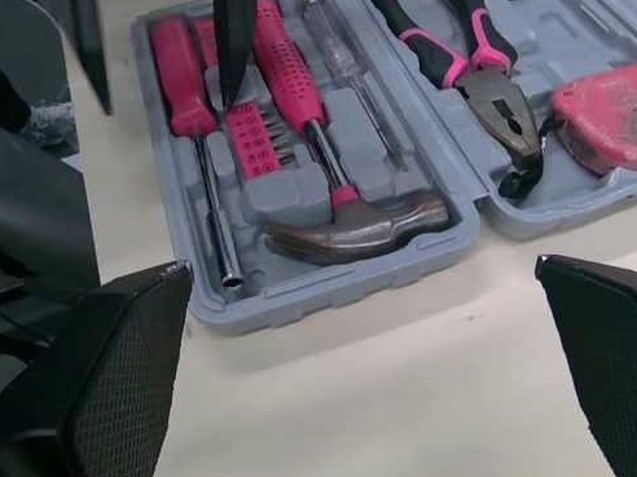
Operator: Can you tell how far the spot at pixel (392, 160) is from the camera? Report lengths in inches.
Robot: approximately 9.1 inches
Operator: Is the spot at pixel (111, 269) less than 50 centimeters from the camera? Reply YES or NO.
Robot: YES
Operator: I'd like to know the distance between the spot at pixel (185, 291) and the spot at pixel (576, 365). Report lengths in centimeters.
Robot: approximately 7.3 centimeters
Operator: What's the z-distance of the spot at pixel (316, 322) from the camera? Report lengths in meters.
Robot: approximately 0.205 meters
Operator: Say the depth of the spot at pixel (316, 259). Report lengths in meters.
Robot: approximately 0.207 meters
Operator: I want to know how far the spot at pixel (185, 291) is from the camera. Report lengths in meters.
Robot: approximately 0.100 meters
